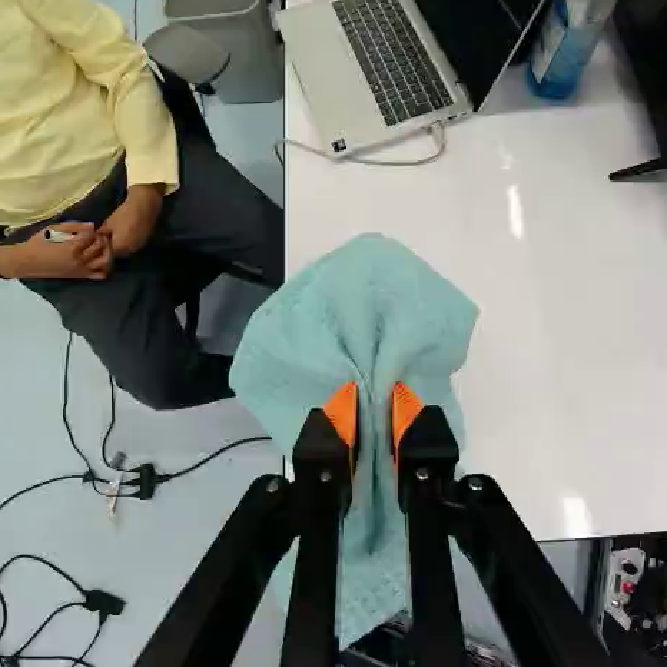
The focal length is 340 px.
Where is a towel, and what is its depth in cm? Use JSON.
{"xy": [372, 314], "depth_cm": 18.1}
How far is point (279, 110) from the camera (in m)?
1.50
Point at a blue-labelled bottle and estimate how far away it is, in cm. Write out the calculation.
Pixel: (568, 45)
Endpoints: (543, 24), (596, 46)
Size in the image = sqrt((596 - 543)^2 + (46 - 24)^2) = 57 px
Physical size: about 7.3 cm
Distance from the camera = focal length * physical size / size in the image = 340 * 7.3 / 57 = 43.5 cm
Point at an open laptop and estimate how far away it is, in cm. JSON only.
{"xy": [387, 66], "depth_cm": 51.2}
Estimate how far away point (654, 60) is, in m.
0.42
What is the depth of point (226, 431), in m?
1.17
